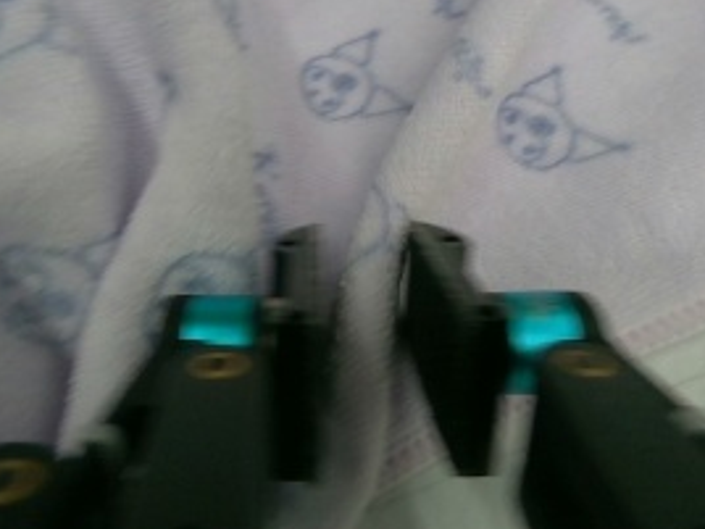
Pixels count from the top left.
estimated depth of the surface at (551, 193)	5 inches
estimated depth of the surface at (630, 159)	5 inches
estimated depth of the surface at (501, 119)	5 inches
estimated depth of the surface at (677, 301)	4 inches
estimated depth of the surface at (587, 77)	5 inches
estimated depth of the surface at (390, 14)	6 inches
